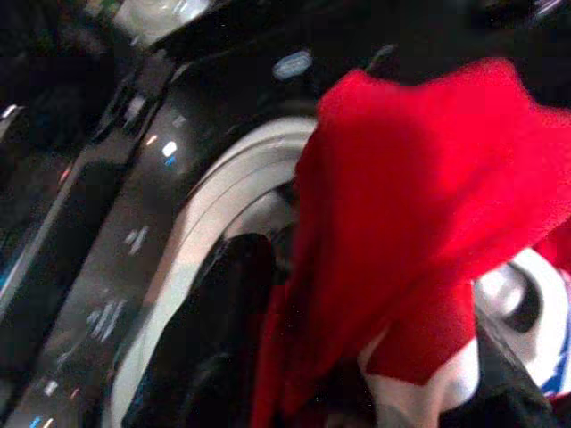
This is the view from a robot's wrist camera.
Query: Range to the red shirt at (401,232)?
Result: About 60 mm.
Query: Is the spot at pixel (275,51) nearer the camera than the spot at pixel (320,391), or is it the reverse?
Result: The spot at pixel (320,391).
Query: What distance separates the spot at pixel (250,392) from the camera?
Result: About 62 mm.
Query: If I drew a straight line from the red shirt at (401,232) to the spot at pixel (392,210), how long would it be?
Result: About 4 mm.
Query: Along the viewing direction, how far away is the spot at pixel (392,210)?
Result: About 62 mm.
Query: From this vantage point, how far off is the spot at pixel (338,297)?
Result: About 65 mm.
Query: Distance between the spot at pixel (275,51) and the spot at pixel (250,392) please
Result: About 340 mm.
